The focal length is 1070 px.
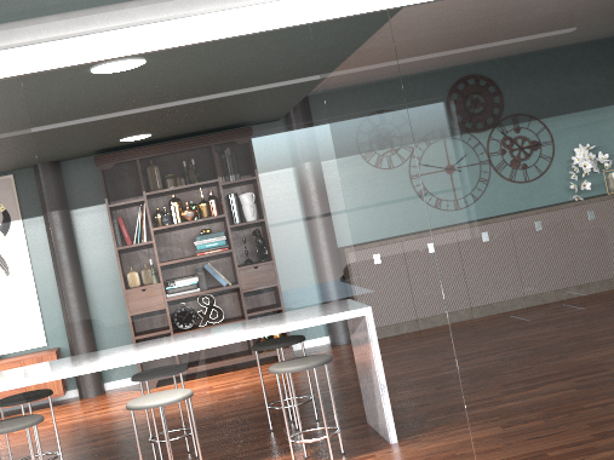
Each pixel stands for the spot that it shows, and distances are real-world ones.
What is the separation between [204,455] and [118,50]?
139 cm

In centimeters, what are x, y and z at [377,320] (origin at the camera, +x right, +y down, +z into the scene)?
(24, 31, 371)

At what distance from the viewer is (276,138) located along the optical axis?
3.66m

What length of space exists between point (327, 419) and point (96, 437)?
0.78 m

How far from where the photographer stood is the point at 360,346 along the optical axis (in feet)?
12.1

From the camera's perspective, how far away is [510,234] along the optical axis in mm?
3770

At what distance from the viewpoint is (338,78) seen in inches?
145

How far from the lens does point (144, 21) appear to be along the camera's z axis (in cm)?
352

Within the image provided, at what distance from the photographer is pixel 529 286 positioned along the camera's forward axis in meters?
3.78

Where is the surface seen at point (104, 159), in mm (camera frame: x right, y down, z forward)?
(-679, -238, 3578)

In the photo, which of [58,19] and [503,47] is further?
[503,47]

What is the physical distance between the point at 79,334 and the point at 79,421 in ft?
0.96

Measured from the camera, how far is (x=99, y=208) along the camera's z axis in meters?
3.58

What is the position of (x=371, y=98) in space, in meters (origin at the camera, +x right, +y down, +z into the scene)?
(0.22, -0.45, 3.70)

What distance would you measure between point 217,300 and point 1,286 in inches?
28.3

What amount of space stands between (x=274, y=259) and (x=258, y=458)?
2.22ft

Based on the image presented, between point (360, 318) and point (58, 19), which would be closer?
point (58, 19)

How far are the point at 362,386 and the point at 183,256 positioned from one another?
2.49 feet

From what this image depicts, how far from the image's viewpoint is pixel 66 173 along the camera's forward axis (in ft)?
11.7

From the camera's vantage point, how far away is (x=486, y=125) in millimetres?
3759
